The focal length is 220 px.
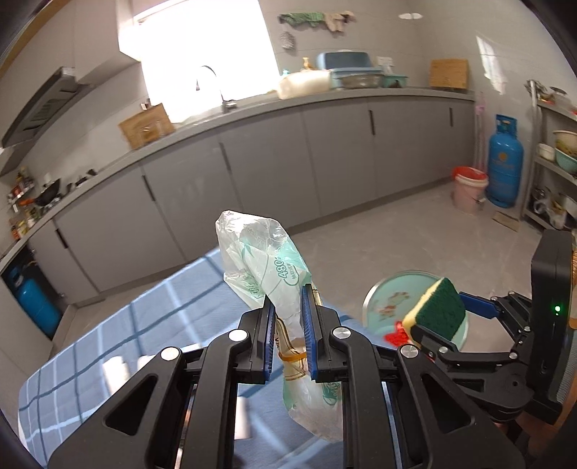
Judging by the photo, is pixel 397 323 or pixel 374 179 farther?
pixel 374 179

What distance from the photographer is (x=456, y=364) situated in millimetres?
102

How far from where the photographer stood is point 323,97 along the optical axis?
3.121 feet

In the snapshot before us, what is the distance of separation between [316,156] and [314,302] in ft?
3.691

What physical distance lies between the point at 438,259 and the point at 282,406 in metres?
1.051

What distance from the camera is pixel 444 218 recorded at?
3.747ft

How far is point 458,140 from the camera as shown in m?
1.266

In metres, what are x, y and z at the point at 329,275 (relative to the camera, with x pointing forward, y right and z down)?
(1.034, 0.205, 0.182)

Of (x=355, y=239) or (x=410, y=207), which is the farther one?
(x=410, y=207)

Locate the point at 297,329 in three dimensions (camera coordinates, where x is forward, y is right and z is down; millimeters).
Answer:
(107, 6, 47)

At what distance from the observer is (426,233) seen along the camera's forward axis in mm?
1090

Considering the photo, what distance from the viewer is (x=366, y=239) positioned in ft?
3.871

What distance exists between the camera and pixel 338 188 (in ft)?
4.088

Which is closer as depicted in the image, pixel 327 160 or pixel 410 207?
pixel 327 160

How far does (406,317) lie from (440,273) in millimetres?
913

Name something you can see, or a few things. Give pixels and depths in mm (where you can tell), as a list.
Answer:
- blue gas cylinder (505, 162)
- crumpled clear plastic bag (269, 267)
- pink bucket (469, 188): 1002 mm

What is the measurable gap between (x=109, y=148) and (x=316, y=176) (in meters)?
1.547

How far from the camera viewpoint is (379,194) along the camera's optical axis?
1.340 meters
